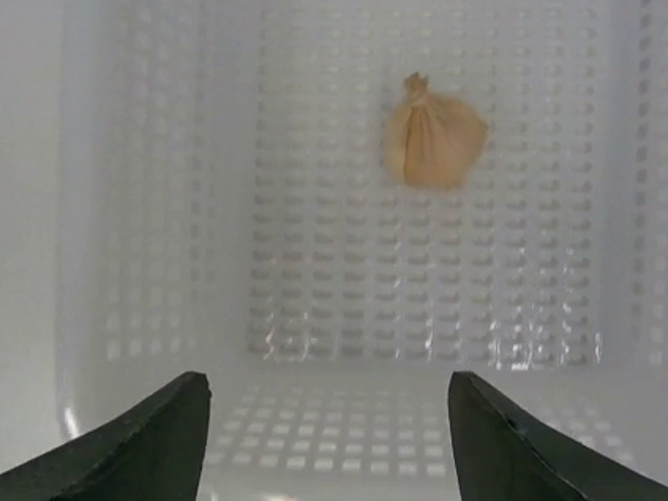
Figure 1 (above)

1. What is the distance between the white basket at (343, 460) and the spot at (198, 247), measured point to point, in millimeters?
121 mm or so.
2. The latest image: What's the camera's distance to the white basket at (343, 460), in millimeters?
About 228 mm from the camera.
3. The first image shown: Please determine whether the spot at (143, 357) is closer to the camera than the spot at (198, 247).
yep
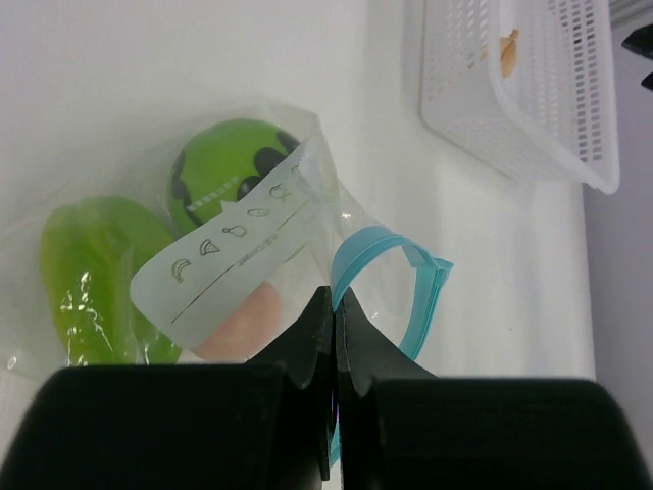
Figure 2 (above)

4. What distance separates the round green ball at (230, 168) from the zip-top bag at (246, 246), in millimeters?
It comes to 46 mm.
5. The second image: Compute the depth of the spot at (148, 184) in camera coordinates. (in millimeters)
230 mm from the camera.
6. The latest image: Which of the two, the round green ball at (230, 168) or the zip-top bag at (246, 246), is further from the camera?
The round green ball is more distant.
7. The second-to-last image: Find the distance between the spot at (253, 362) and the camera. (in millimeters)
That's 311 mm.
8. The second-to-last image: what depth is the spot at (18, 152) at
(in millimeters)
I'd say 332 mm.
